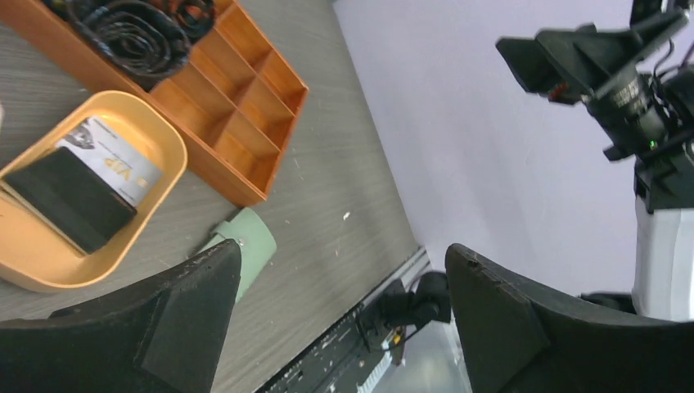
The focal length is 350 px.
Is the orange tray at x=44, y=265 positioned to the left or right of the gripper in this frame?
Left, that's it.
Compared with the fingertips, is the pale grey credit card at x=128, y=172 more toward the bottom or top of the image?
The pale grey credit card at x=128, y=172 is closer to the top edge than the fingertips.
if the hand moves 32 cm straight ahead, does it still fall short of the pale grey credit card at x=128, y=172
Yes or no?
no
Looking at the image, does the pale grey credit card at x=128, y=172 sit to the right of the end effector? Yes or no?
no
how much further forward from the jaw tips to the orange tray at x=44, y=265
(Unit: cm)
Around 5.5 cm to go.
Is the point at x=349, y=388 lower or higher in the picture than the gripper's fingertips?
The point at x=349, y=388 is lower in the picture.
